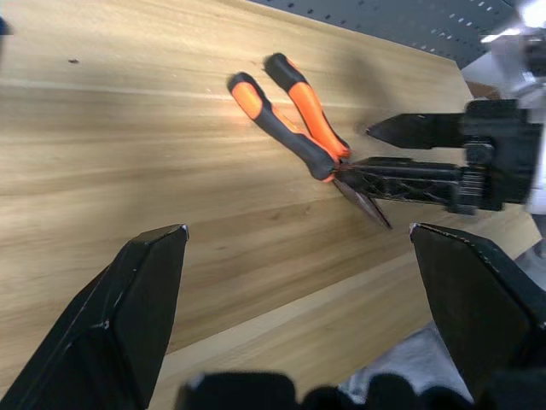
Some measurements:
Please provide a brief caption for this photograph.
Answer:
Robot gripper reaching hand tool on wooden table
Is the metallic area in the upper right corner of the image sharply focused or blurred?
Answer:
Blurred
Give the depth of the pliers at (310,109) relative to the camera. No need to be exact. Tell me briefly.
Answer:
About 254mm.
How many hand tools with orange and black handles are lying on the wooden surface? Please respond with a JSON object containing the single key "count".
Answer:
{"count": 1}
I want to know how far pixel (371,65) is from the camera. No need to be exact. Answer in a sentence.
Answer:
The camera is 349mm from pixel (371,65).
